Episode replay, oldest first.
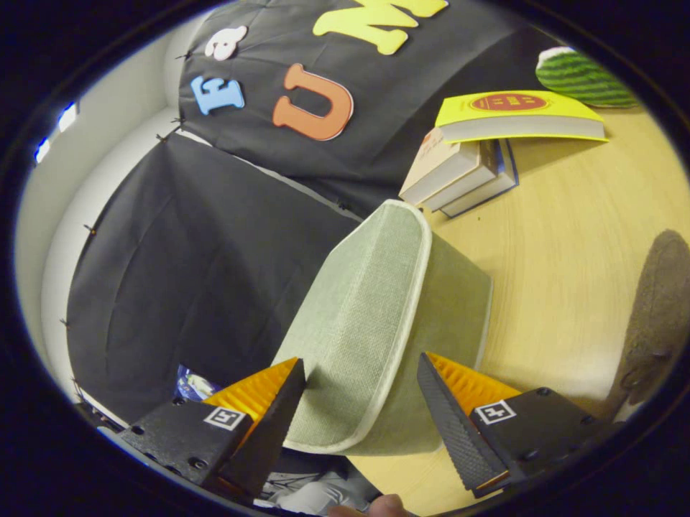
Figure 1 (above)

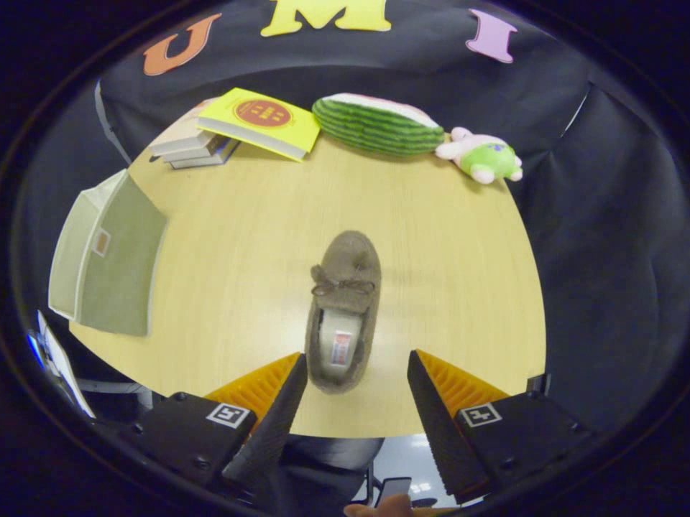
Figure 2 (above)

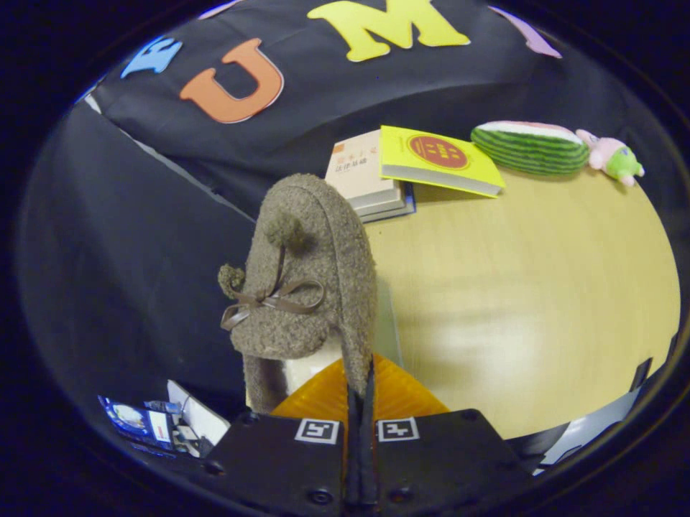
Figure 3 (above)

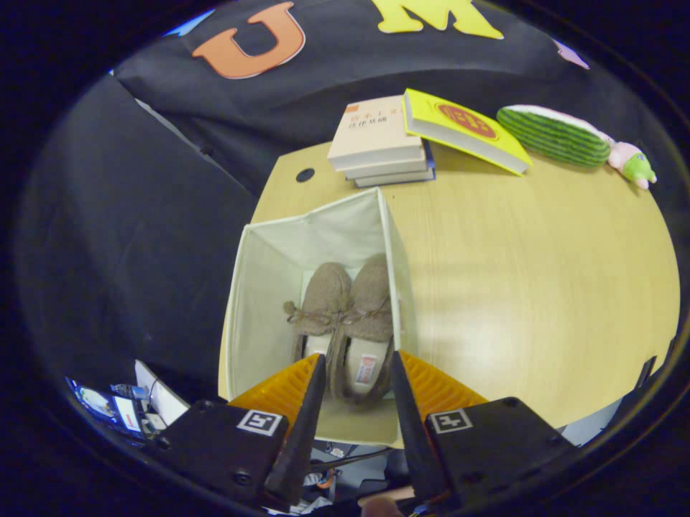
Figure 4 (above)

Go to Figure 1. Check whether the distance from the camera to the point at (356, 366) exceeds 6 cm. Yes.
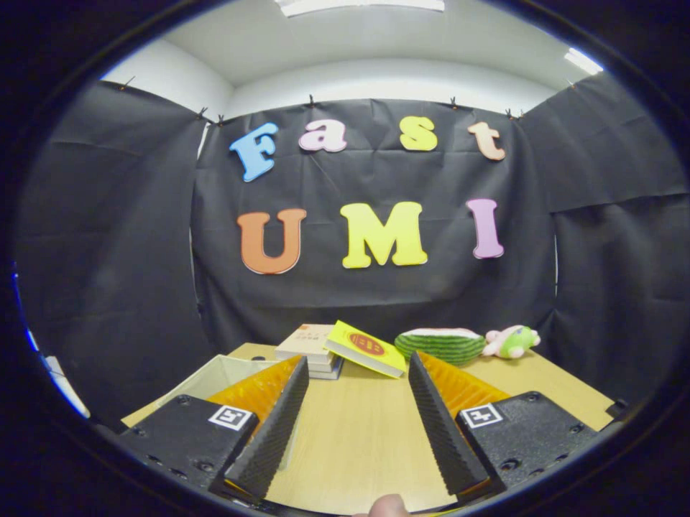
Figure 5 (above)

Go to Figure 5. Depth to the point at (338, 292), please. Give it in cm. Close to 97.3 cm.
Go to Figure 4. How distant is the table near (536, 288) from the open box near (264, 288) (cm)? Roughly 40.6 cm in a straight line.
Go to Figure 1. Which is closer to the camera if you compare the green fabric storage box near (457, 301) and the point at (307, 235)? The green fabric storage box near (457, 301) is closer.
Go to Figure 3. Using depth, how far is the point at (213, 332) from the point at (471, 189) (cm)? Just about 112.6 cm.
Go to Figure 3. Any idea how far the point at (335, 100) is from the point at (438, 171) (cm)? I'd say 41.0 cm.
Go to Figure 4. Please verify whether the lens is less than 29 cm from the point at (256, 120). No.
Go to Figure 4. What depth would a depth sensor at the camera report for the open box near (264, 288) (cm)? Maybe 31.8 cm.
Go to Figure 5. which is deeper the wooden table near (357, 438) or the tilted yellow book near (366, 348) The tilted yellow book sits farther back.
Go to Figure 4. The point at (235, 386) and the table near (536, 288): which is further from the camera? I think the table near (536, 288).
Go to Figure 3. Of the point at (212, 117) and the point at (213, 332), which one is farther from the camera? The more distant is the point at (213, 332).
